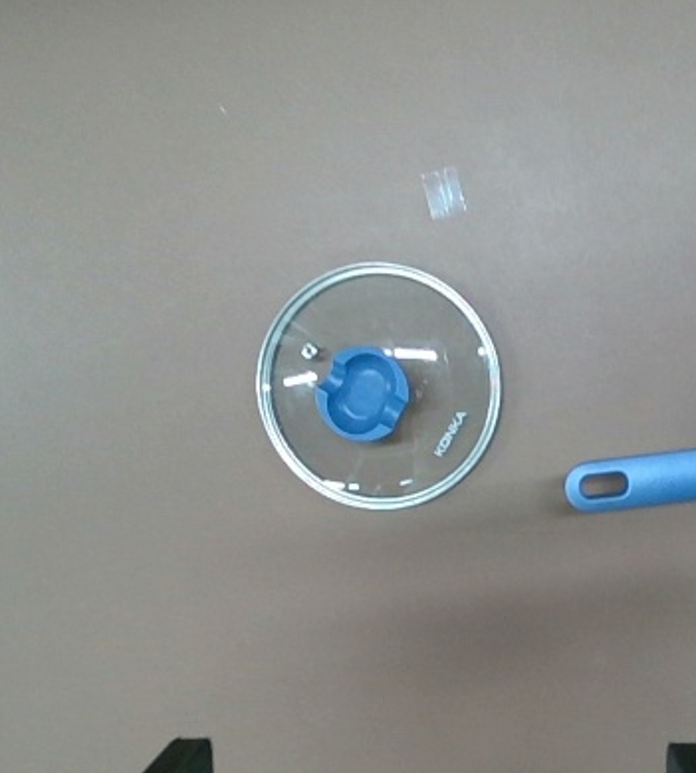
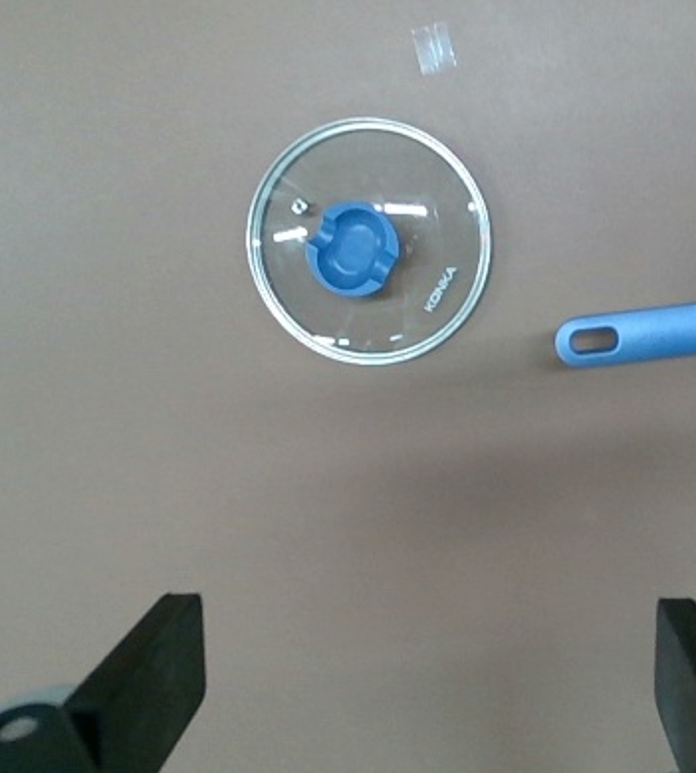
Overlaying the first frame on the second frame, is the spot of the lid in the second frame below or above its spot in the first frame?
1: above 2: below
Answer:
1
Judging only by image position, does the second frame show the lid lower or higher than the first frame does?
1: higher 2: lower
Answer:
1
